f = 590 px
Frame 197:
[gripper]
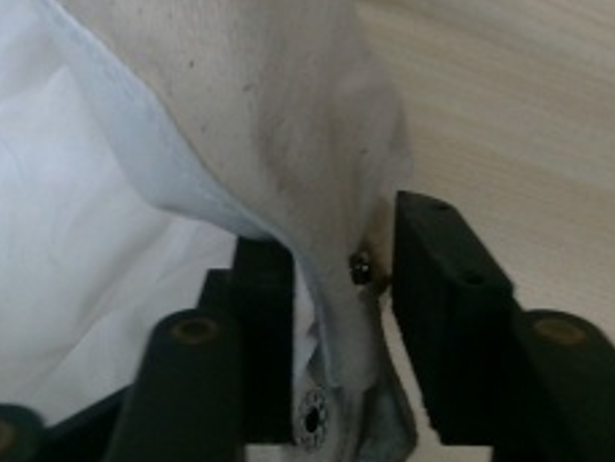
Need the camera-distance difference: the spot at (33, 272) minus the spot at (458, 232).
approx. 8.7cm

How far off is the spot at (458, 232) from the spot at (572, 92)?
approx. 9.4cm

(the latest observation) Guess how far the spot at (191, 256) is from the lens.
approx. 17.1cm

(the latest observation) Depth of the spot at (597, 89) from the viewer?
approx. 15.6cm

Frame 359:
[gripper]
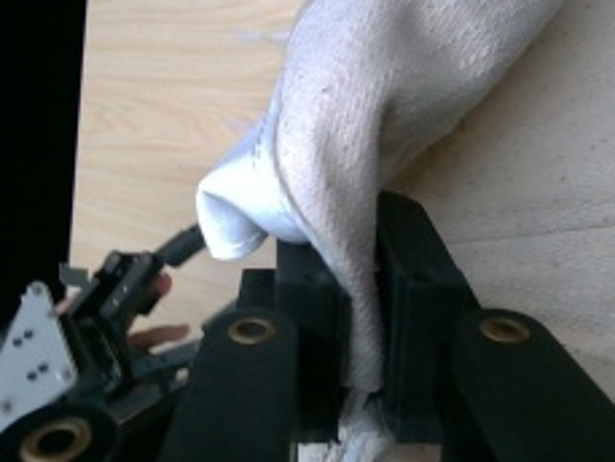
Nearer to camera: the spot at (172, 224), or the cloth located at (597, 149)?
the cloth located at (597, 149)

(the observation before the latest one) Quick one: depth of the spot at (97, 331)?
approx. 17.8cm

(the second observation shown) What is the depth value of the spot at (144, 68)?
approx. 56.6cm

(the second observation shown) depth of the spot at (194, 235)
approx. 36.5cm

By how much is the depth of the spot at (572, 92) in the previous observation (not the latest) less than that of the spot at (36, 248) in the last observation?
64.0cm

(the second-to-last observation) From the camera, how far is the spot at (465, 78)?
approx. 15.7cm

